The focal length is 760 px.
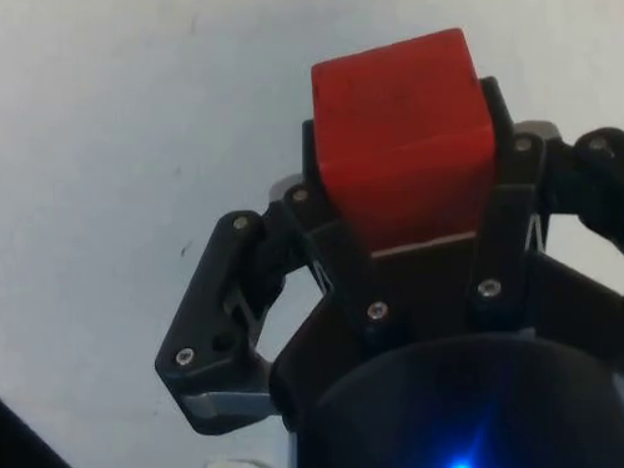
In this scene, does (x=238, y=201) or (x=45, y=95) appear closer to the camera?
(x=45, y=95)

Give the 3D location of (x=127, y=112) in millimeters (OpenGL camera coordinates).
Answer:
(-107, 70, -441)

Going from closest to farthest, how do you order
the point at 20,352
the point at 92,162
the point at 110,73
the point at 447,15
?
the point at 447,15, the point at 110,73, the point at 92,162, the point at 20,352

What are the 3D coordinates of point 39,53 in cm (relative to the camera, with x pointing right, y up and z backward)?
(-14.8, 9.8, -41.7)

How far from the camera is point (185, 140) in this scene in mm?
453

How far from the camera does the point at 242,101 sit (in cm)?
43.2

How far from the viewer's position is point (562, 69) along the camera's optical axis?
1.351ft

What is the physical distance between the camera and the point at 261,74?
16.51 inches

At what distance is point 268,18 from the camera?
0.396 meters

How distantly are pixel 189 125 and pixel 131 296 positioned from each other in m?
0.167

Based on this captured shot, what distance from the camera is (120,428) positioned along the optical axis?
27.00 inches

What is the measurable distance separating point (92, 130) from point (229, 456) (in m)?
0.378

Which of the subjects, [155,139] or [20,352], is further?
[20,352]

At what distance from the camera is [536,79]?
416mm

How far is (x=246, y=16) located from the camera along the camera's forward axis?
15.58 inches

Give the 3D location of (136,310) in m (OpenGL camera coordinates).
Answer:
(-0.131, -0.057, -0.568)

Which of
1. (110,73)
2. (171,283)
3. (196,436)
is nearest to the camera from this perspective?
(110,73)

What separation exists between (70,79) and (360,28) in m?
0.164

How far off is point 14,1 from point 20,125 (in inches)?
3.17

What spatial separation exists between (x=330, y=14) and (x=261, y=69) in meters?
0.050

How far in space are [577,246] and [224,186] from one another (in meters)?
0.235

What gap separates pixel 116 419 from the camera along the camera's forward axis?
676 mm

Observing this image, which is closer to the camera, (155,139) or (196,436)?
(155,139)
